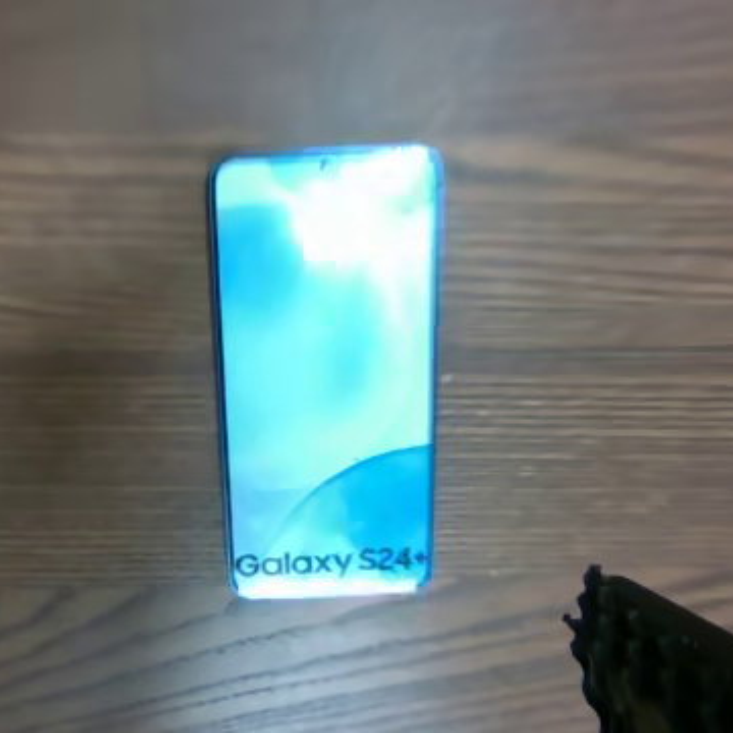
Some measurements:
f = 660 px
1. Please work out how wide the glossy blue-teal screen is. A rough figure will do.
about 8 cm
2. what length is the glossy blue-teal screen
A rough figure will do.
about 16 cm
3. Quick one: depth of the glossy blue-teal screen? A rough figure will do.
about 23 cm
